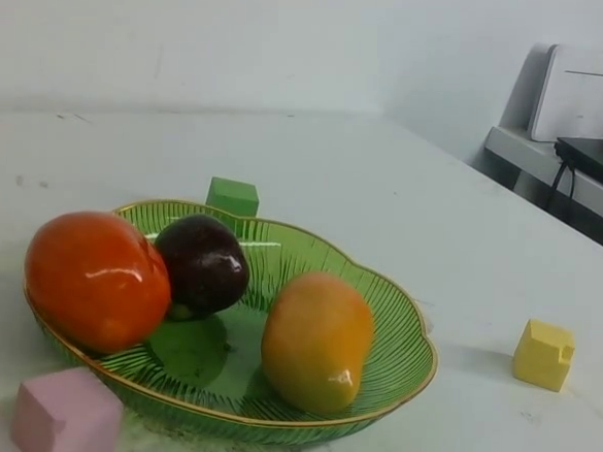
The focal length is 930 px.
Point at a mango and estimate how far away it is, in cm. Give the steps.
Pixel: (317, 334)
Edge pixels: (298, 408), (334, 275)
Size in pixels = sqrt((334 - 298)^2 + (408 - 275)^2) = 138 px
Actual size ≈ 8.2 cm
Distance = focal length * actual size / size in pixels = 930 * 8.2 / 138 = 55.3 cm
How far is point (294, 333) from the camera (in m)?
0.511
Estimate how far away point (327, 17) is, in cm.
104.9
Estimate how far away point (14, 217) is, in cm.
64.0
